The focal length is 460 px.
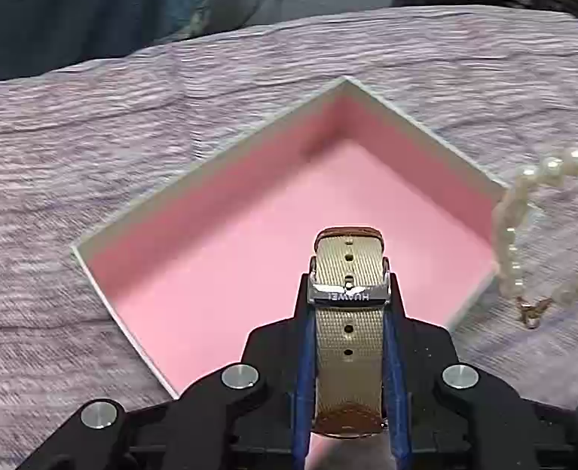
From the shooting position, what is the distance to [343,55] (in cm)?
37.9

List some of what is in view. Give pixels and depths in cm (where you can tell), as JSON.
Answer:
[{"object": "box", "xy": [468, 291]}, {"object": "watch", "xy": [349, 329], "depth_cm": 10.6}, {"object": "pearl bracelet", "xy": [506, 238]}]

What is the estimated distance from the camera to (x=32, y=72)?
2.408ft

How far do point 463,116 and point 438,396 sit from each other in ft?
1.001

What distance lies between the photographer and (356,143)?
1.045ft

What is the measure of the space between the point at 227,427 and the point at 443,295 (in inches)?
8.30

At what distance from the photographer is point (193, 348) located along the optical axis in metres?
0.239

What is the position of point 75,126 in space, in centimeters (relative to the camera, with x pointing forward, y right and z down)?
(32.9, -16.9, -7.8)

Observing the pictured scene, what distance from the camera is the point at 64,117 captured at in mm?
335

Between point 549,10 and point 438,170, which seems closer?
point 438,170

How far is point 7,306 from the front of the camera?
23.7 cm

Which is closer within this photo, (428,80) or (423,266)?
(423,266)

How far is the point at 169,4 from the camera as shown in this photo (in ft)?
2.512

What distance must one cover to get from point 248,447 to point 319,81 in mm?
333

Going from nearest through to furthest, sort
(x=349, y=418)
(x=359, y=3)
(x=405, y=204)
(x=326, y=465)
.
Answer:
(x=349, y=418) → (x=326, y=465) → (x=405, y=204) → (x=359, y=3)

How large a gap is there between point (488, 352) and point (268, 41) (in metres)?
0.317

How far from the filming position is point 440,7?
0.461m

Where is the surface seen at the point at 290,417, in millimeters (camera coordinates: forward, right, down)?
(76, 0, 32)
